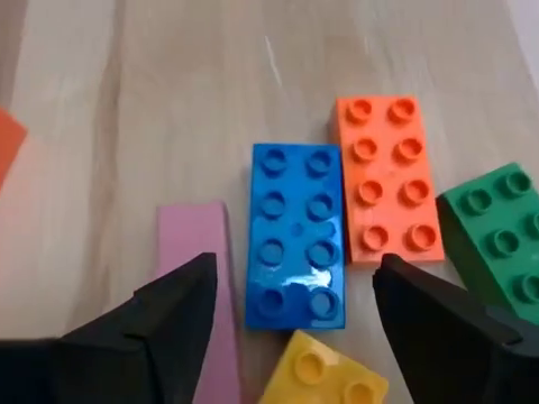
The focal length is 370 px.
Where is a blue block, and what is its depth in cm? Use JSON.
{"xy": [294, 271], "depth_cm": 11.8}
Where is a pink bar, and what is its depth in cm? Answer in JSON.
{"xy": [192, 225], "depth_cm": 12.8}
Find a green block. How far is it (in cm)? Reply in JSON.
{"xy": [519, 263], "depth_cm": 12.0}
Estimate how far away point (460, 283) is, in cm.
13.7
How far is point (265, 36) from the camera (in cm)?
17.1
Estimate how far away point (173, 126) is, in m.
0.156
